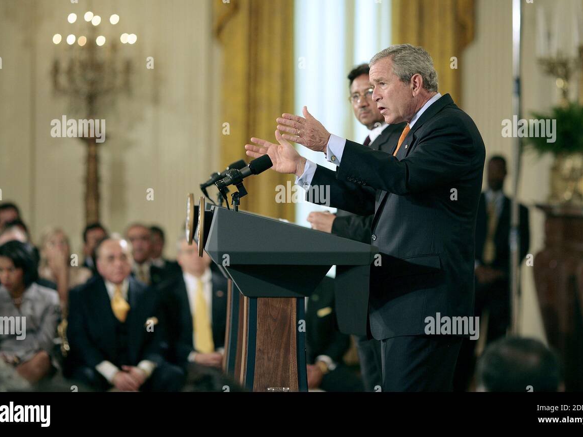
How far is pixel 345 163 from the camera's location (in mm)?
3860

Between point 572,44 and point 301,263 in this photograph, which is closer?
point 301,263

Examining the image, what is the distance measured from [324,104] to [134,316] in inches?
242

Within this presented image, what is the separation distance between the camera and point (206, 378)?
745 cm

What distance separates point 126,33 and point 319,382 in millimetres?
6490

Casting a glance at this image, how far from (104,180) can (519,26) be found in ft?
24.4

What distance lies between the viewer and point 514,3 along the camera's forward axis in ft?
23.1

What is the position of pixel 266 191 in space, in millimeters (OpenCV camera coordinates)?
(-249, -270, 13315)

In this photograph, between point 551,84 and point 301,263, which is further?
point 551,84

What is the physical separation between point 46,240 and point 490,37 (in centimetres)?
509

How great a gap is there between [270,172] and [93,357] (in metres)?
5.96

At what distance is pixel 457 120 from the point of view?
3955 millimetres

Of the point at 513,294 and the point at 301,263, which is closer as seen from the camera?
the point at 301,263

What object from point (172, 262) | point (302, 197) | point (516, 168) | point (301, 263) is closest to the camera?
point (301, 263)

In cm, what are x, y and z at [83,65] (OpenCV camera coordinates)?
(-206, -152, 1327)

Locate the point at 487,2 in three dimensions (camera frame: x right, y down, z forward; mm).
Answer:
(2029, -2234, 13820)

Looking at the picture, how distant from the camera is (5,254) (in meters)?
7.83

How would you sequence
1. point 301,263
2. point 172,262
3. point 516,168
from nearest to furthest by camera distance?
1. point 301,263
2. point 516,168
3. point 172,262

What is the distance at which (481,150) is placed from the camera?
13.1ft

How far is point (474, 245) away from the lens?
13.2 feet

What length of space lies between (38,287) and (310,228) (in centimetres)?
455

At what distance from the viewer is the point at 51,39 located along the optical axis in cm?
1366

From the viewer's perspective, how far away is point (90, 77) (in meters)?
13.3
